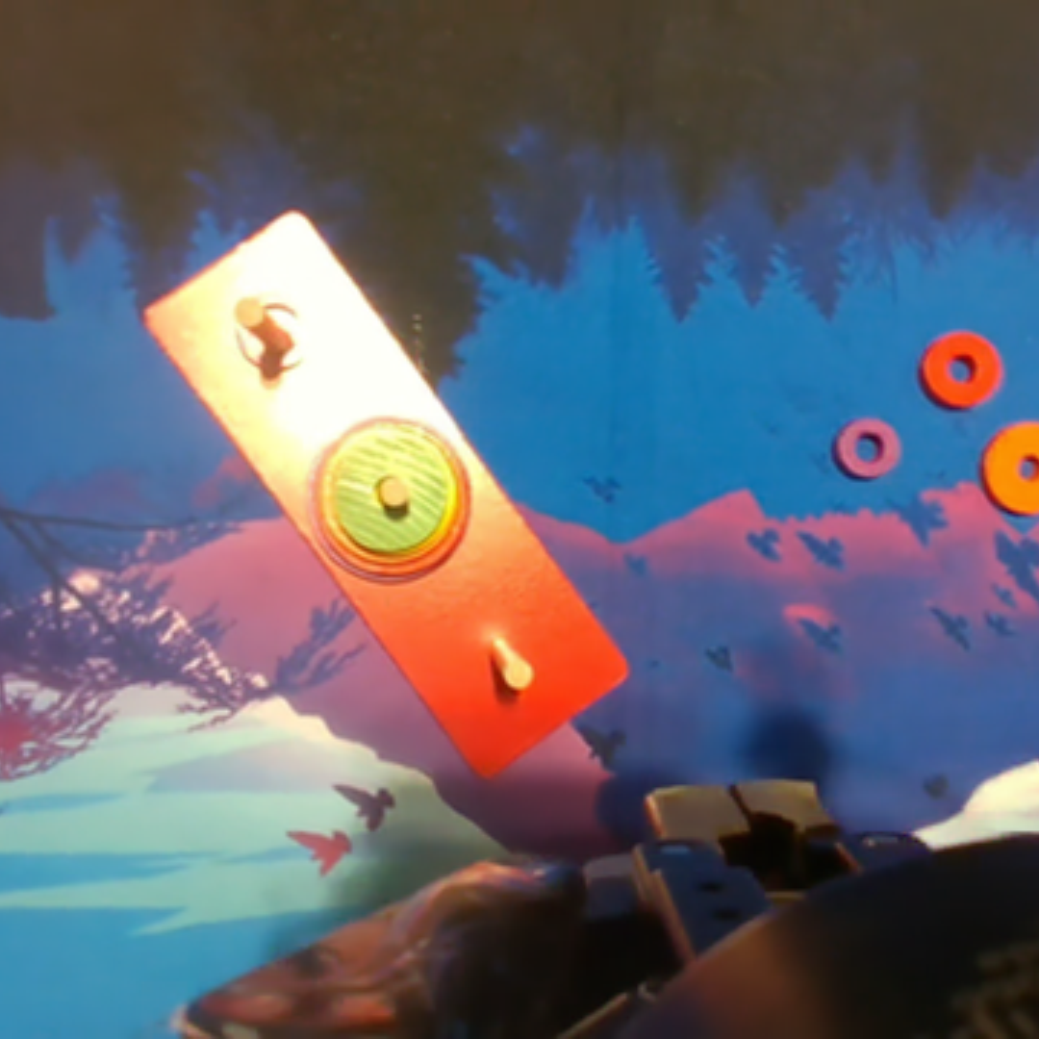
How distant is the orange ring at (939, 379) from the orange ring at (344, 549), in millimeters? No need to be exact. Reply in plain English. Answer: Looks like 200 mm.
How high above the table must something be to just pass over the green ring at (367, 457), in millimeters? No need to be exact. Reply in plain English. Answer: Its top is 44 mm up.
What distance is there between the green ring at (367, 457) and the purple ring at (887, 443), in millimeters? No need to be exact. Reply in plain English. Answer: About 171 mm.
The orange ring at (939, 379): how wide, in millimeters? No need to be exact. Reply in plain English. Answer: Approximately 27 mm.
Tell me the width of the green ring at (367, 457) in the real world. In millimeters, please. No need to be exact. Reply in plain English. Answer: Something like 36 mm.
